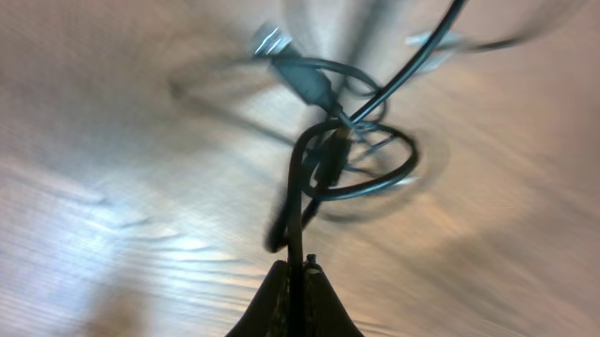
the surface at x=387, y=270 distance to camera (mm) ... 376
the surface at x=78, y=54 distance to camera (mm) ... 227
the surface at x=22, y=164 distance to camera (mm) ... 241
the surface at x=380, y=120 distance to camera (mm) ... 306
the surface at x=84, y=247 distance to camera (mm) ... 275
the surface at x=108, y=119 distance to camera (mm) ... 246
